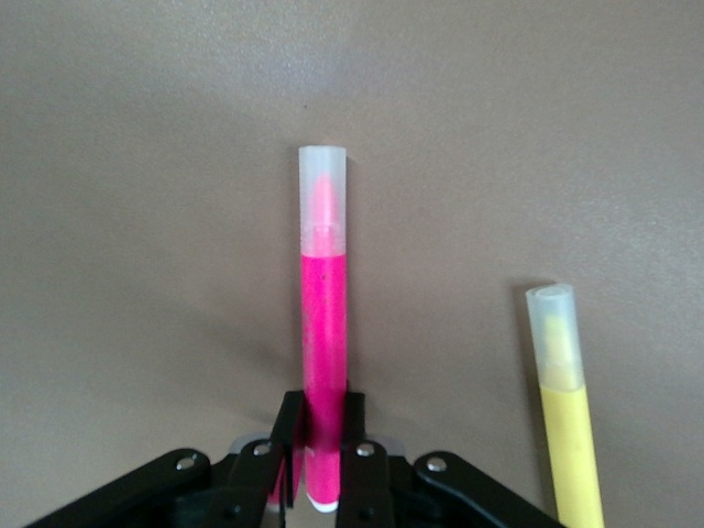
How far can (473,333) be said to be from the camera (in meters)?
0.156

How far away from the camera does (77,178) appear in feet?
0.495

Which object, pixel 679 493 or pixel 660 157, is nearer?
pixel 660 157

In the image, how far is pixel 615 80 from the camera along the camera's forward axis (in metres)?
0.138

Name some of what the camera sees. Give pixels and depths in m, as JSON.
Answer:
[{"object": "magenta-pink pen", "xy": [322, 318], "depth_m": 0.143}, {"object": "yellow pen", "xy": [567, 419], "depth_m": 0.151}]

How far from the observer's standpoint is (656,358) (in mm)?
156

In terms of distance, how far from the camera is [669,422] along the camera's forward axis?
0.160 metres

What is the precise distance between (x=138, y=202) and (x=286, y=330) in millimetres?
70

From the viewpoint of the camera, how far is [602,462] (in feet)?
0.539

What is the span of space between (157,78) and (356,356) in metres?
0.120

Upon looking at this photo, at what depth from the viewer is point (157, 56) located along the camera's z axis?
14.2cm

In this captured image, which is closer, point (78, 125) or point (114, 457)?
point (78, 125)

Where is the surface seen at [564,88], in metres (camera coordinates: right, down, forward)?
(0.069, -0.059, 0.140)

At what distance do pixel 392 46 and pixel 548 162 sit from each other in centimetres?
6.5

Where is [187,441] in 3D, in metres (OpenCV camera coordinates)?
(-0.067, 0.070, 0.169)

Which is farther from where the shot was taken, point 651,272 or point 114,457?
point 114,457

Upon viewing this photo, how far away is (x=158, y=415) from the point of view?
6.58 inches

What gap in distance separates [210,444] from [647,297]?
174mm
